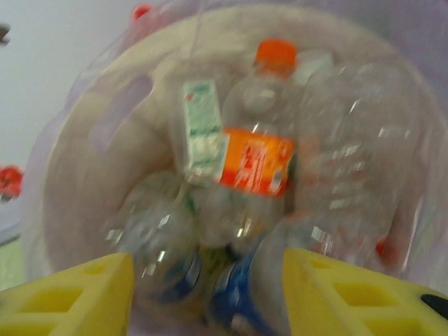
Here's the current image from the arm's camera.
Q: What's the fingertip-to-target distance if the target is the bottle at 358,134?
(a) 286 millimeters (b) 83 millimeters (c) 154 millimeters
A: c
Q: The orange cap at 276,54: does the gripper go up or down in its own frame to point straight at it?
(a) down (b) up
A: b
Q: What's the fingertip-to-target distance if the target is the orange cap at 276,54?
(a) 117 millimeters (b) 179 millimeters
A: b
